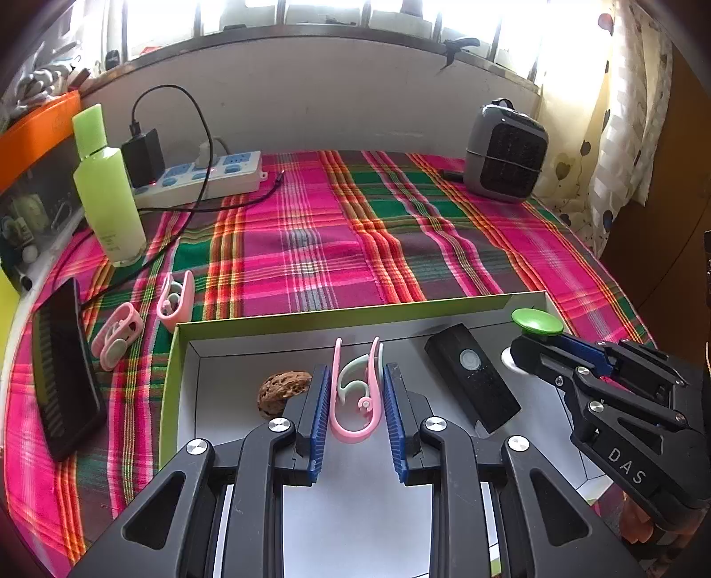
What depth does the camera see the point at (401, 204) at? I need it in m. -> 0.282
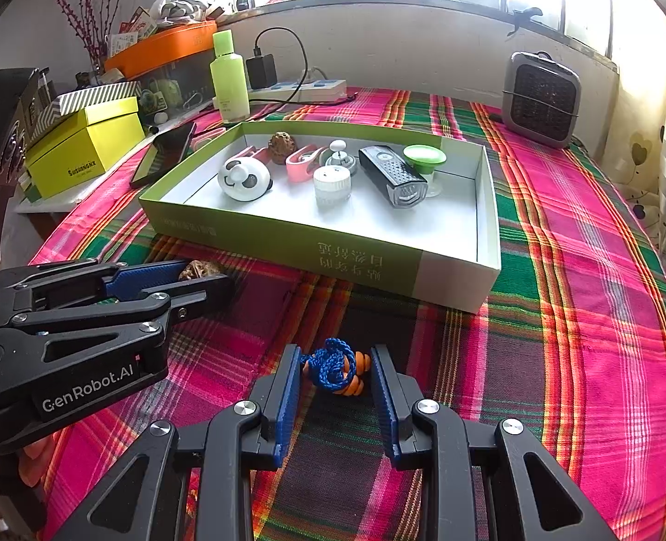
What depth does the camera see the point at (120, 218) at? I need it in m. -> 0.233
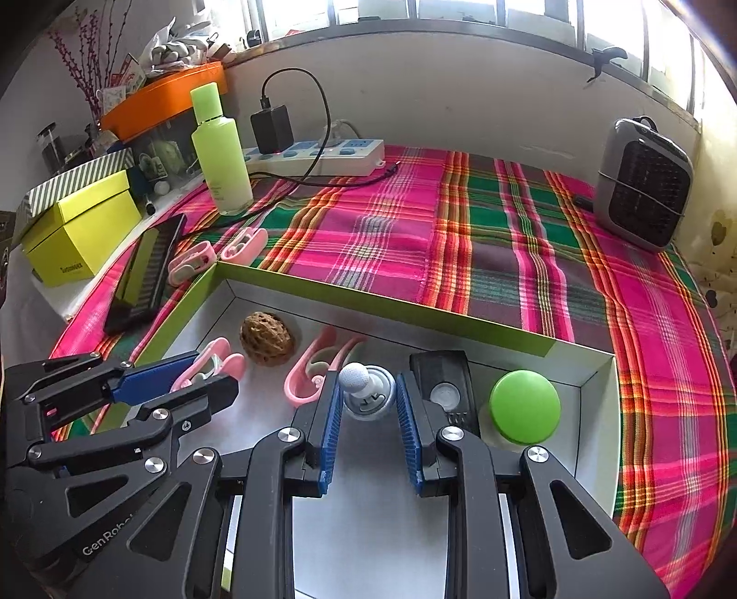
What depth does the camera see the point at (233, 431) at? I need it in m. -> 0.129
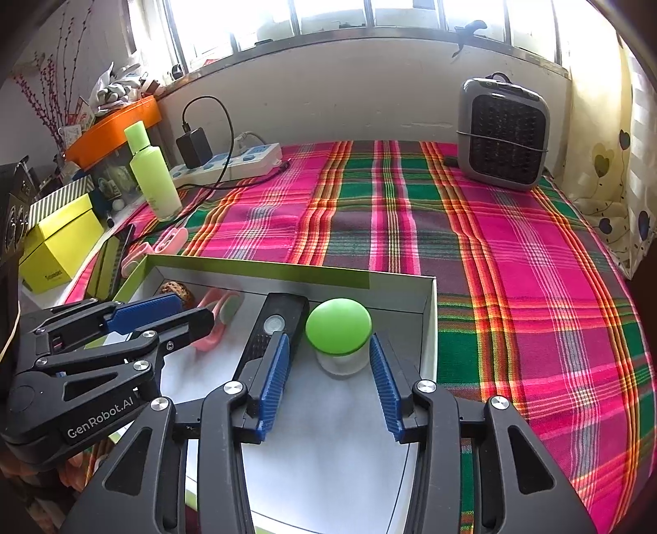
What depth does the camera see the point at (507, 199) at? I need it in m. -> 0.229
